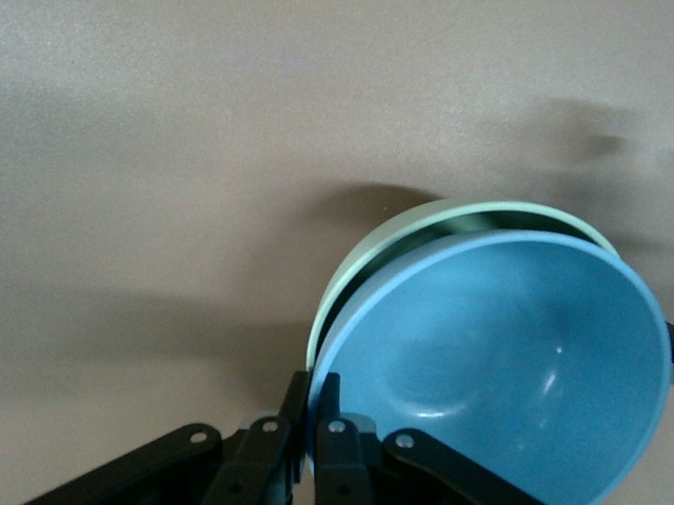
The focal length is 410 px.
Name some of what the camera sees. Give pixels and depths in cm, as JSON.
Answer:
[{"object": "blue bowl", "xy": [506, 357], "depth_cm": 18.2}]

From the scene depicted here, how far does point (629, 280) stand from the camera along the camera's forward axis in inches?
5.19

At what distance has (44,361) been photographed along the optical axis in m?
0.193

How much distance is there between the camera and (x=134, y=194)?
0.587ft

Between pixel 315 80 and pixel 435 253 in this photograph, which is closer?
pixel 435 253

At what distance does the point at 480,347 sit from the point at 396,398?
0.044 m

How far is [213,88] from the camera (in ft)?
0.565

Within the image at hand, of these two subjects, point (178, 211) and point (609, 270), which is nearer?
point (609, 270)

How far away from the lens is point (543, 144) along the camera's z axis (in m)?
0.202

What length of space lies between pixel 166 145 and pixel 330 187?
0.074 meters

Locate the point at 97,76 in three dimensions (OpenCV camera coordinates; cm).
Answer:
(-9.9, -7.4, 16.4)

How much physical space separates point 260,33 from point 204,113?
0.041 metres

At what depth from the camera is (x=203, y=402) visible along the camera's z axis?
0.212m

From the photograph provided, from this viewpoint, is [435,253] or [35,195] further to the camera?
[35,195]

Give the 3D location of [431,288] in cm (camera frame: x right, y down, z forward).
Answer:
(3.8, 1.3, 17.1)

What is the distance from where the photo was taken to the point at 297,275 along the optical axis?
20.1 centimetres

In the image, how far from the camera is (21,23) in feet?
0.511

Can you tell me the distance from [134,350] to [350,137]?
0.146 m
